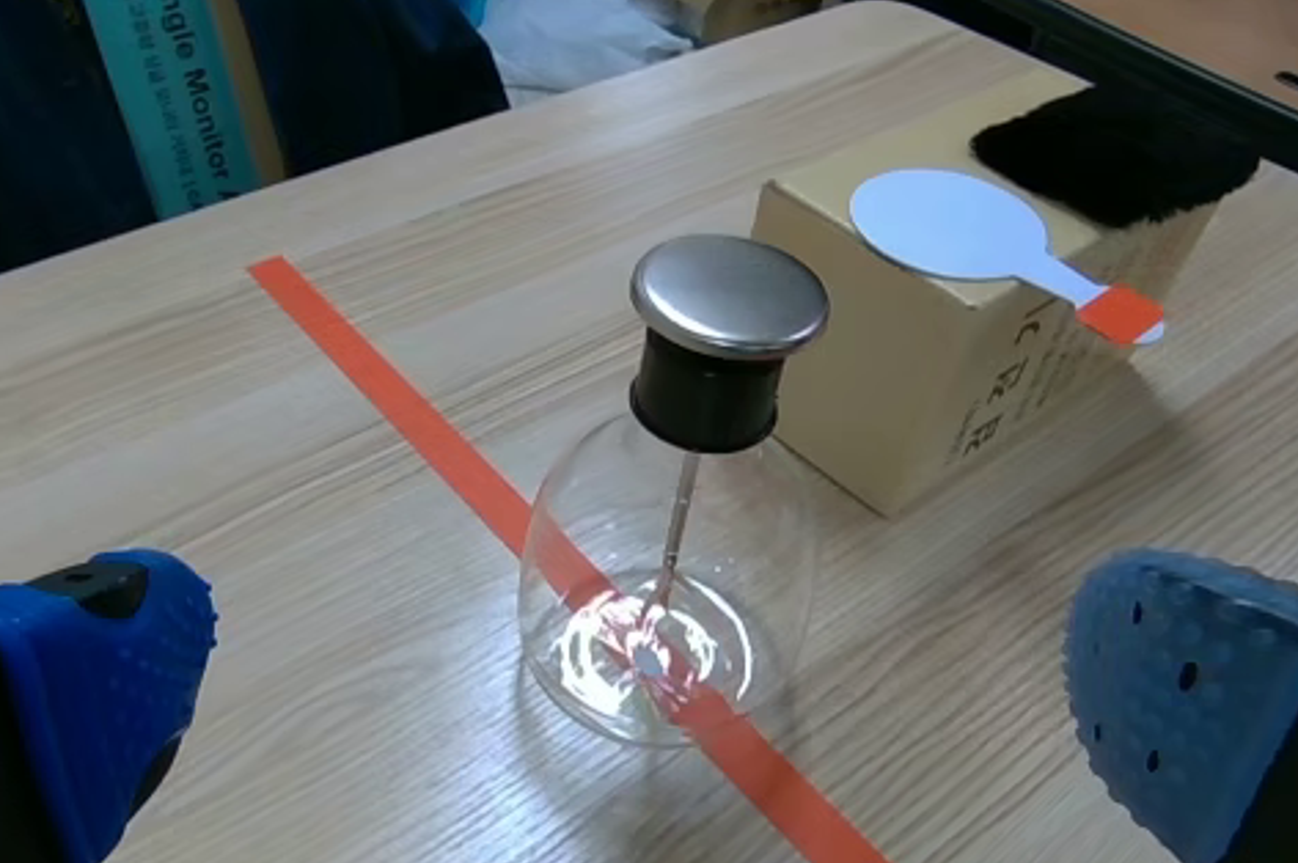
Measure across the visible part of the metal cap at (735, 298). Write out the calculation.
Physical size ≈ 4.8 cm
Edge pixels: (633, 298), (826, 298)
Size in pixels = 826 − 633 = 193 px
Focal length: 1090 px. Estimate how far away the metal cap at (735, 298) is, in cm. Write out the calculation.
Depth = focal length × physical size / size in pixels = 1090 × 4.8 / 193 = 27.1 cm
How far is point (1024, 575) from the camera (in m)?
0.411
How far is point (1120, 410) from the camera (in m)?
0.475
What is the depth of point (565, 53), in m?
2.084
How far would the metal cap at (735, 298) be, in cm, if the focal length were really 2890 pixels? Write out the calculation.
Depth = focal length × physical size / size in pixels = 2890 × 4.8 / 193 = 71.9 cm
